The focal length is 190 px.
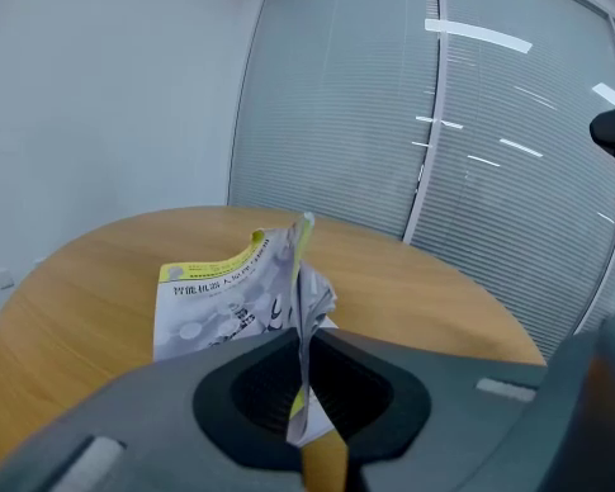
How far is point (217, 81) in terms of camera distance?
39.46 inches

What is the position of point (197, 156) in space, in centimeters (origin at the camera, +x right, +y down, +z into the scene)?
(-76.2, -61.4, 113.0)

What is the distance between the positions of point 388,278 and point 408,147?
0.62 m

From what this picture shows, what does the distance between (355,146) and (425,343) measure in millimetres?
814

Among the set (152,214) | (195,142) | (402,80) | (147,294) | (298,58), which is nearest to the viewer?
(147,294)

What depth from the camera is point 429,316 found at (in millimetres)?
279

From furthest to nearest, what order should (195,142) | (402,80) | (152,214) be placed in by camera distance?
(195,142) → (402,80) → (152,214)

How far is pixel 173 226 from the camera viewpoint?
41.8cm

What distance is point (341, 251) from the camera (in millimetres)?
483

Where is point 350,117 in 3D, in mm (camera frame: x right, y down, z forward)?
(201, -588, 762)

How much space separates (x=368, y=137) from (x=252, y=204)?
74.9cm

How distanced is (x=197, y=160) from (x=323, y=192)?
93.6cm

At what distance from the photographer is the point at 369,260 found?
0.46m

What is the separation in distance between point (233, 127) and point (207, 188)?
1.528 ft

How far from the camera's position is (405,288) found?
35.6 centimetres

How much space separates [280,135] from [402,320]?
1021mm

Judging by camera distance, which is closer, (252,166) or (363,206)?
(363,206)

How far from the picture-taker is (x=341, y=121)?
784mm

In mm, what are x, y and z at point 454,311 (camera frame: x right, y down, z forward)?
(273, 124, 300)

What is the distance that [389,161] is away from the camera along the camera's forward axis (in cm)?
74.3

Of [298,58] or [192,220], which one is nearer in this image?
[192,220]

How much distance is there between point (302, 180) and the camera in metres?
0.95

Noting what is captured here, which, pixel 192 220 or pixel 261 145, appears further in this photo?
pixel 261 145
